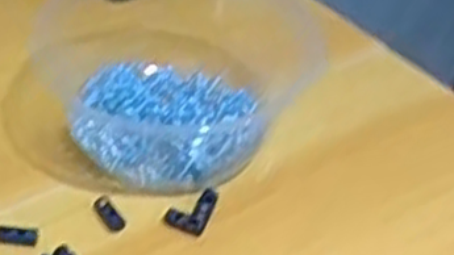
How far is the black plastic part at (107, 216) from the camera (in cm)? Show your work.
Edge pixels: (97, 198), (121, 231)
Physical size: about 1.9 cm
Size in pixels = sqrt((121 - 97)^2 + (231 - 198)^2) = 41 px
Focal length: about 940 px
Distance from the camera = focal length * physical size / size in pixels = 940 * 1.9 / 41 = 43.6 cm
